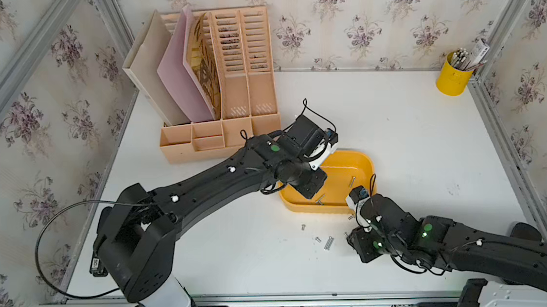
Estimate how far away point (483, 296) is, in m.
0.643
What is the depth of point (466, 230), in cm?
57.8
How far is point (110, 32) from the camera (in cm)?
108.6
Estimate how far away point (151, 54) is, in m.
0.868
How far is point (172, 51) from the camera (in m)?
0.873
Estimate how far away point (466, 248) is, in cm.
55.3
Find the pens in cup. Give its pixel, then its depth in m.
(470, 61), 1.093 m
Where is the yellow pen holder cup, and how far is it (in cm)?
(452, 80), 111.5 cm
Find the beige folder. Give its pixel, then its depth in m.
(144, 62), 0.848 m
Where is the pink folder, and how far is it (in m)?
(195, 107), 0.974 m
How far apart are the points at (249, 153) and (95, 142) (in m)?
0.656
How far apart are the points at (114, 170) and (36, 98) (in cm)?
29.7
